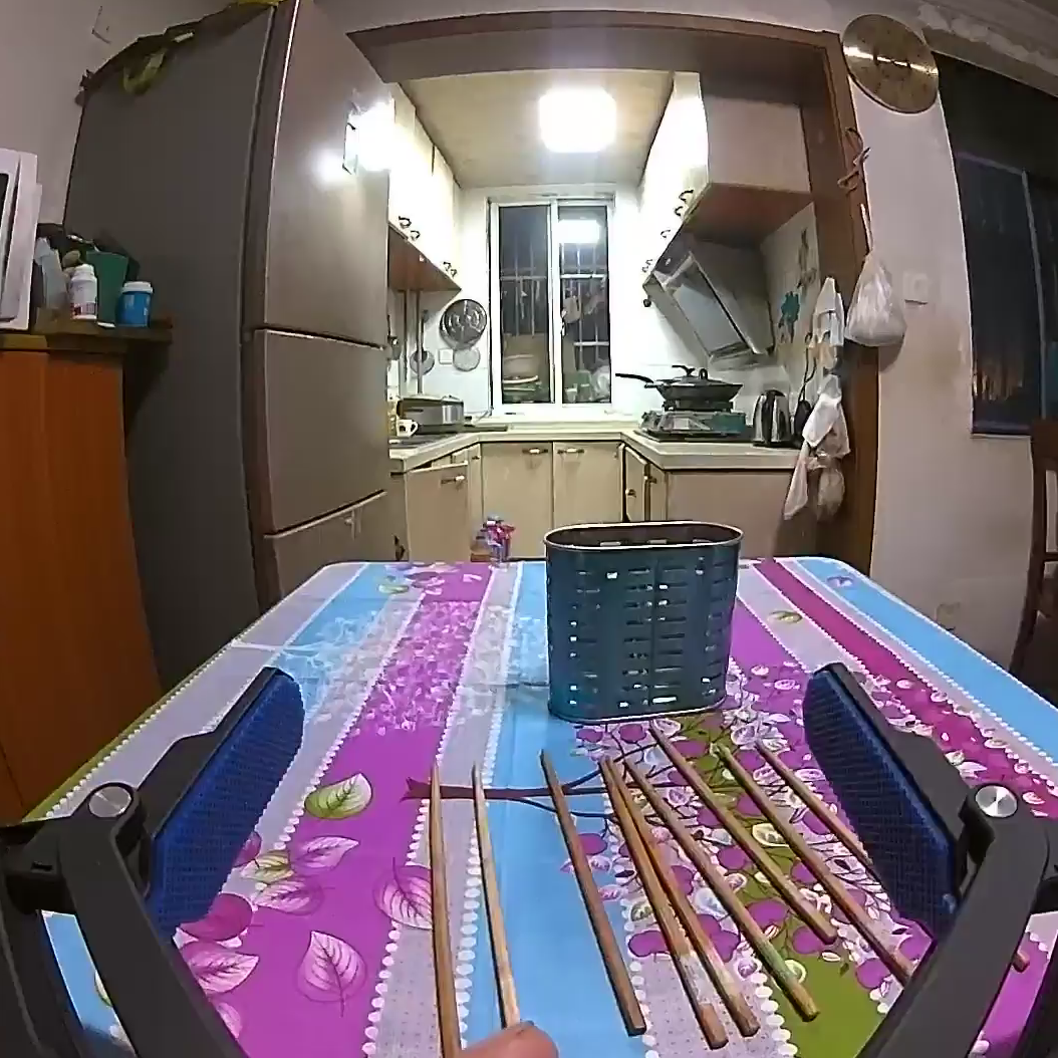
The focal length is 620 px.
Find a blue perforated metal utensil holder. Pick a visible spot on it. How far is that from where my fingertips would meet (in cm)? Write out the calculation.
Where the fingertips would meet: at (548, 650), depth: about 13.1 cm
Blue perforated metal utensil holder: at (643, 595), depth: about 43.8 cm
Forward = object depth - fingertip depth = 43.8 - 13.1 = 30.7 cm
Right of the fingertips: about 6.8 cm
Down from the fingertips: about 4.2 cm
Straight-line distance = sqrt(forward^2 + right^2 + down^2) = sqrt(30.7^2 + 6.8^2 + 4.2^2) = 31.7 cm
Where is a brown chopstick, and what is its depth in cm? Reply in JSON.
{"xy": [621, 985], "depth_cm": 20.4}
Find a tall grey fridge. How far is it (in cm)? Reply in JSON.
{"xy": [214, 156], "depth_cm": 89.7}
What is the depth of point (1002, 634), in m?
1.638
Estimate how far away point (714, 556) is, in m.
0.439
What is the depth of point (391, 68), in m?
1.623
